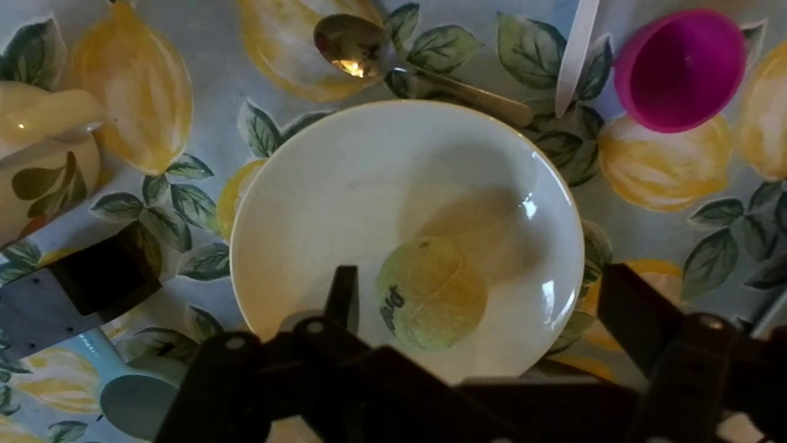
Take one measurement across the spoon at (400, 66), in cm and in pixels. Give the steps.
Physical size ≈ 12.9 cm
Edge pixels: (315, 27), (525, 125)
Size in the image = sqrt((525 - 315)^2 + (125 - 27)^2) = 232 px
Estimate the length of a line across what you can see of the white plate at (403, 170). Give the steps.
Physical size ≈ 20.4 cm
Edge pixels: (244, 197), (582, 273)
Size in the image = sqrt((582 - 244)^2 + (273 - 197)^2) = 346 px
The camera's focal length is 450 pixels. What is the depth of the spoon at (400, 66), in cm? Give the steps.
Depth = focal length * physical size / size in the image = 450 * 12.9 / 232 = 25.0 cm
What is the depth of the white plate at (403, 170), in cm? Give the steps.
Depth = focal length * physical size / size in the image = 450 * 20.4 / 346 = 26.5 cm
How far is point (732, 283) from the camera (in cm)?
30.3
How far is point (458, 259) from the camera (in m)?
0.24
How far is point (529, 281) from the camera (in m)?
0.30
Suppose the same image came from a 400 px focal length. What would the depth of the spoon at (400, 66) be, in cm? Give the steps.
Depth = focal length * physical size / size in the image = 400 * 12.9 / 232 = 22.2 cm
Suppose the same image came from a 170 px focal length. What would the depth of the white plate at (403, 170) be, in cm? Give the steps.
Depth = focal length * physical size / size in the image = 170 * 20.4 / 346 = 10.0 cm
